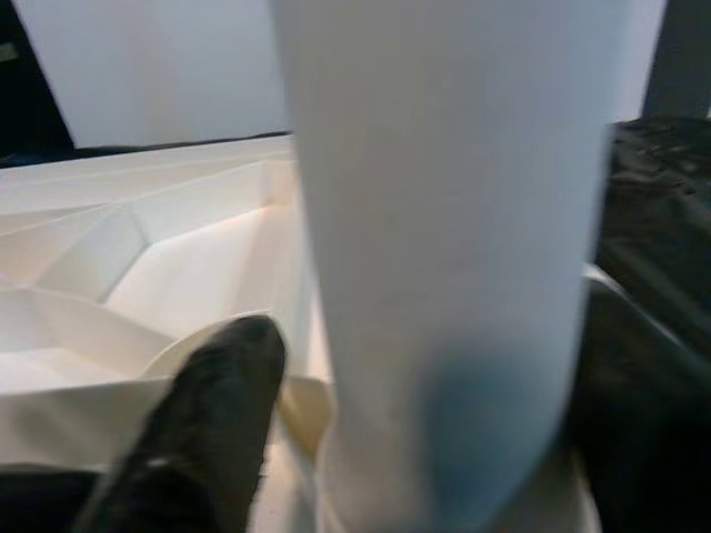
How far into the scene is the leg located at (x=444, y=255), counting from the camera?
A. 2.8 centimetres
B. 5.4 centimetres
C. 21.2 centimetres
D. 10.8 centimetres
Answer: B
What's the camera depth reading for pixel (x=371, y=413)?
A. 6.6 centimetres
B. 3.0 centimetres
Answer: A
Judging from the image, how far is the leg located at (x=444, y=255) from pixel (x=371, y=413)?
A. 4.9 centimetres
B. 2.7 centimetres
Answer: B
Need depth of pixel (x=584, y=509) from the camera.
A. 11.5 centimetres
B. 6.7 centimetres
Answer: B
Are the camera and pixel (x=378, y=433) separated by more than 5 centimetres?
A. No
B. Yes
Answer: B
From where this photo was taken, how far away is pixel (x=241, y=365)?
A. 3.4 centimetres
B. 7.3 centimetres
Answer: B
